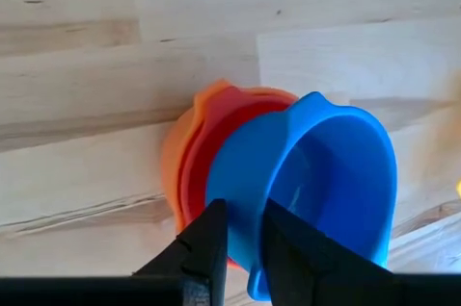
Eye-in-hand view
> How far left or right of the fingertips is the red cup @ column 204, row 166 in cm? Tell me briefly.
About 1.5 centimetres left, I think.
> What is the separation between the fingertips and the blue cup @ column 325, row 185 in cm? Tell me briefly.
Roughly 5.5 centimetres.
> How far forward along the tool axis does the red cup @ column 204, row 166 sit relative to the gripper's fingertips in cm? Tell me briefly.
The red cup @ column 204, row 166: 2.0 centimetres.
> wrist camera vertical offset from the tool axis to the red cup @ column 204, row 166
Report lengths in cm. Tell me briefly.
About 0.8 centimetres up.
